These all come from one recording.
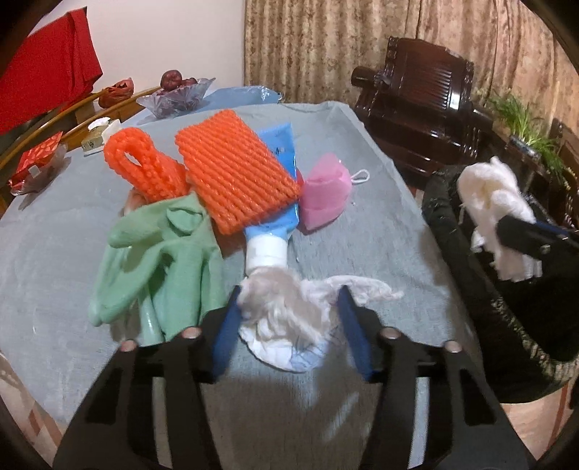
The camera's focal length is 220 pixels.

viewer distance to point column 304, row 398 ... 98 millimeters
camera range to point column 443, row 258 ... 149 millimeters
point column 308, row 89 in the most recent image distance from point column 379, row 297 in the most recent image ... 2287 millimeters
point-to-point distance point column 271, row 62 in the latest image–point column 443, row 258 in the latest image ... 2482 millimeters
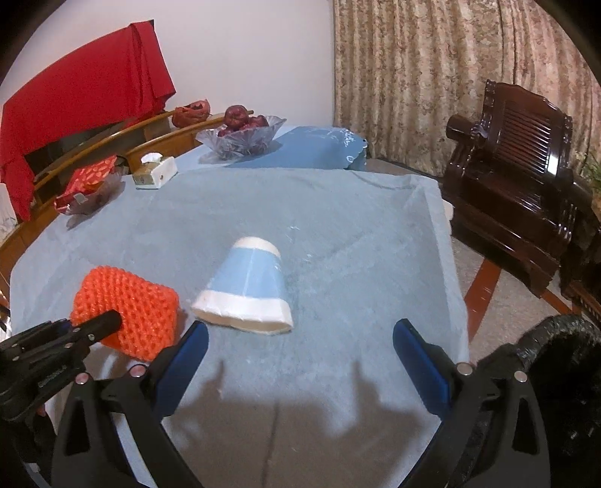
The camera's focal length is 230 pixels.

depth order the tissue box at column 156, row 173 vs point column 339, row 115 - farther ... point column 339, row 115
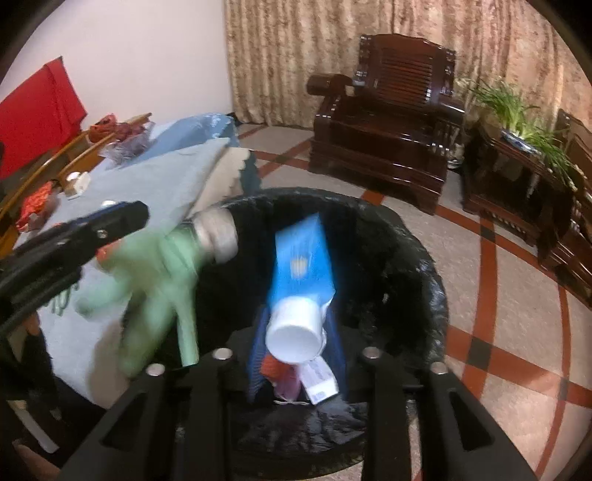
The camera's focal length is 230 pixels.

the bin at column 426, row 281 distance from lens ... 201 millimeters
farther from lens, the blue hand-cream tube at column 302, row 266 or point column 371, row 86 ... point column 371, row 86
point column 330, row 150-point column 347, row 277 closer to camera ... point column 347, row 277
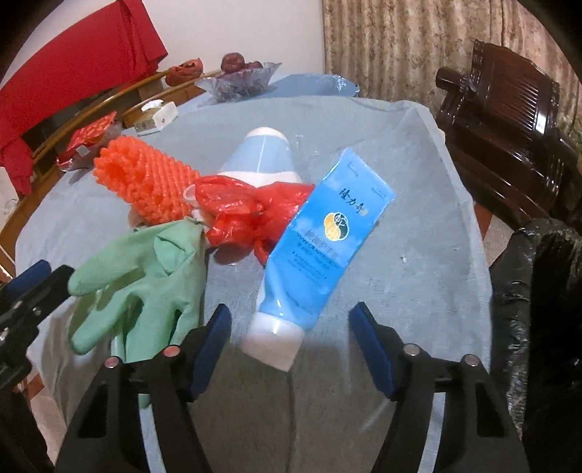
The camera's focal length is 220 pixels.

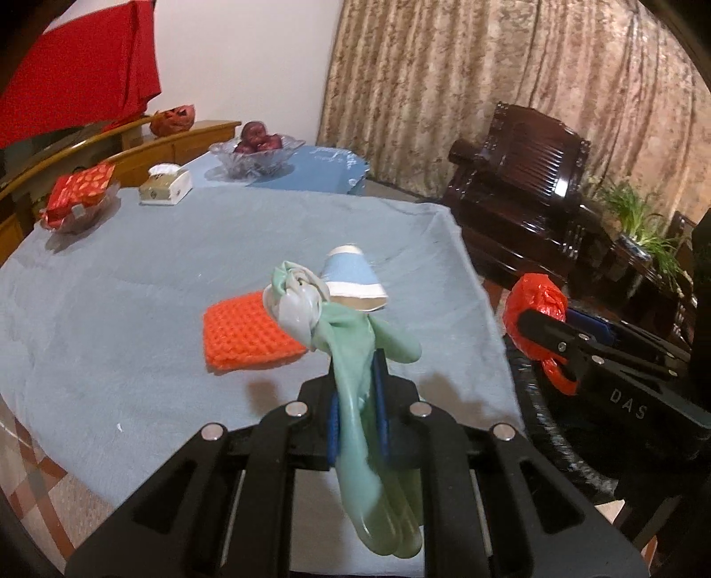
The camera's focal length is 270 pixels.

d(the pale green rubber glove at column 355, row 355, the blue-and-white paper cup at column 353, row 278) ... 209 millimeters
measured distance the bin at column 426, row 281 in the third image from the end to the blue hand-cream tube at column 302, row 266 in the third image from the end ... 139 millimeters
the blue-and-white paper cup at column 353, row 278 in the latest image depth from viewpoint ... 315 millimeters
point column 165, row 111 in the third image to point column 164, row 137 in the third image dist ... 1349 millimeters
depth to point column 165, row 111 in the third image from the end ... 1575 millimeters
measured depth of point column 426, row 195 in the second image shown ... 284 millimeters
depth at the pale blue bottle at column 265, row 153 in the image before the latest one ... 177 millimeters
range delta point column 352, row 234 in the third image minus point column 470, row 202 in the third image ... -728 millimeters
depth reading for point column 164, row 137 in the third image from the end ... 752 millimeters
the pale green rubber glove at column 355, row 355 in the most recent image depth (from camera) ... 110 millimeters
